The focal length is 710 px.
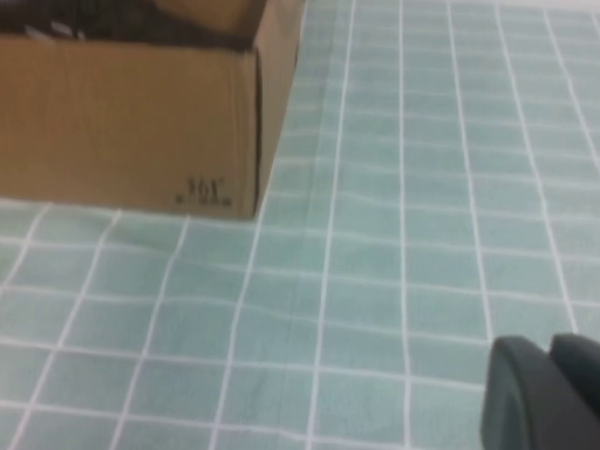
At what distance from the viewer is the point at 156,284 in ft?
1.36

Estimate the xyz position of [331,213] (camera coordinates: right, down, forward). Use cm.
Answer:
(2.1, -0.7, 47.4)

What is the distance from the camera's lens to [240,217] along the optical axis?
461 millimetres

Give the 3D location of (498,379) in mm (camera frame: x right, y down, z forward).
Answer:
(31, 24, 113)

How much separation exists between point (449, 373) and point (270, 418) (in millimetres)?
99

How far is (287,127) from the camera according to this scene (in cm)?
55.4

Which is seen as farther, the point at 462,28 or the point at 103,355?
the point at 462,28

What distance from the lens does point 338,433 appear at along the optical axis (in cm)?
34.2

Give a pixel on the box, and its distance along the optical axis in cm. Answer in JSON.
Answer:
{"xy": [81, 117], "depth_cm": 41.3}

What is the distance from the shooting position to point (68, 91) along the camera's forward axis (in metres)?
0.40

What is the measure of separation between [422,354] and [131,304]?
0.17 meters

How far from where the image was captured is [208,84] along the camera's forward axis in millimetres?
387

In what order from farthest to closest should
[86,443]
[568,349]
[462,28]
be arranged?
[462,28], [86,443], [568,349]

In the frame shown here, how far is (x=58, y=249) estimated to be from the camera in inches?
17.30

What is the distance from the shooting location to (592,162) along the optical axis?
0.52 metres

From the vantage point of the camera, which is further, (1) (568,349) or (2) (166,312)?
(2) (166,312)

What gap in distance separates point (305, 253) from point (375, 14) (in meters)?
0.34

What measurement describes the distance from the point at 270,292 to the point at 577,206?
219 mm
